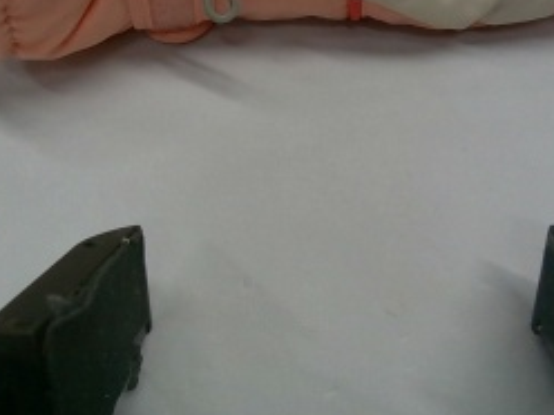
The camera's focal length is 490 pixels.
The surface at (383, 320) sits 0.111 metres from the camera.
The Euclidean distance from the surface at (356, 101) to the surface at (425, 342) measures 0.072 metres.
The surface at (242, 349) sits 0.108 metres from the camera.
The surface at (418, 364) lies at roughly 0.106 metres from the camera.
